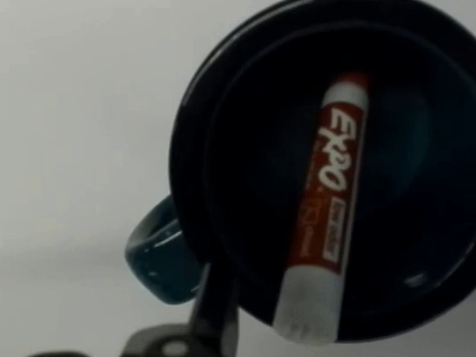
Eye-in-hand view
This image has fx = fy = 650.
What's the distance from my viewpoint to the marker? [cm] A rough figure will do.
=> In this image, the depth of the marker is roughly 20 centimetres.
